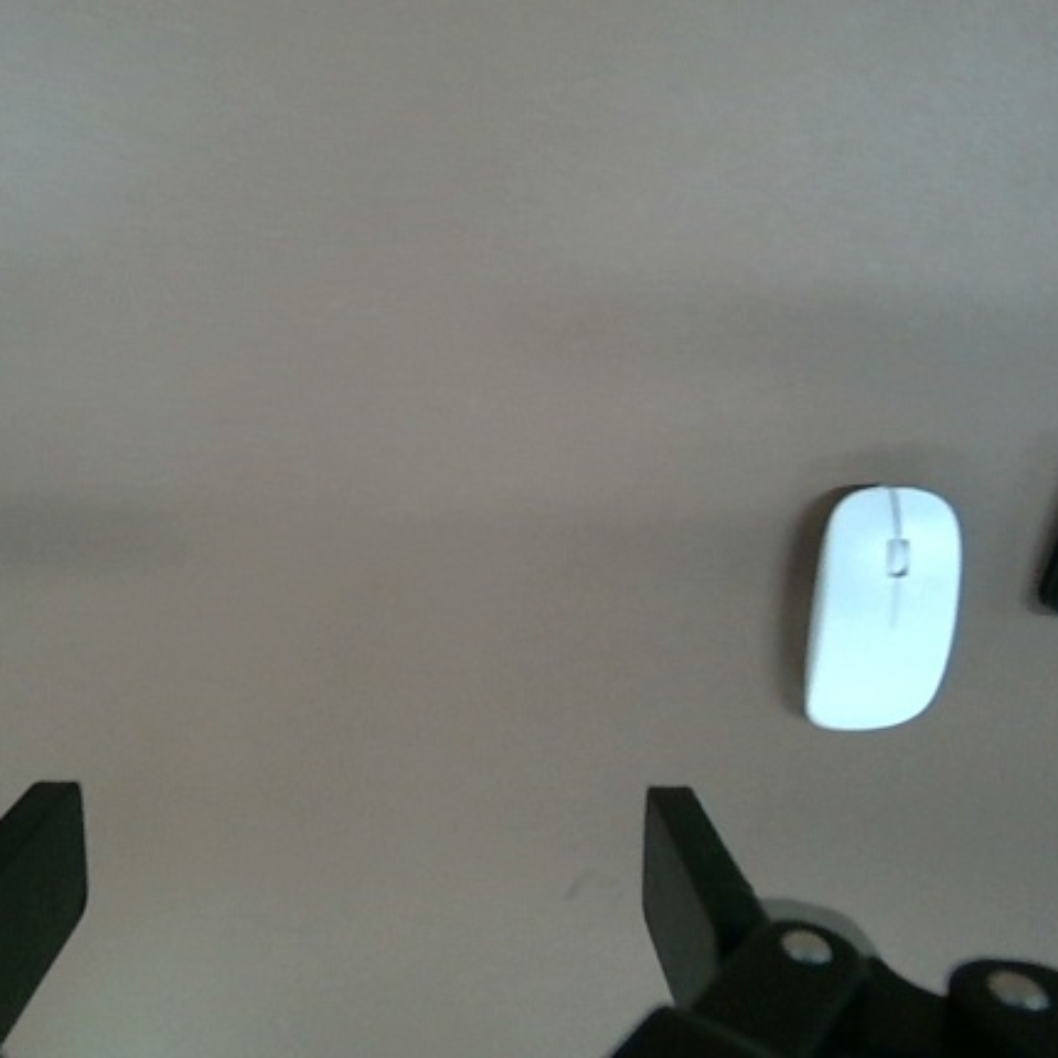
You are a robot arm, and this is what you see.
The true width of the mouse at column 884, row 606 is 6cm.
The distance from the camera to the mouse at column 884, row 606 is 40cm.
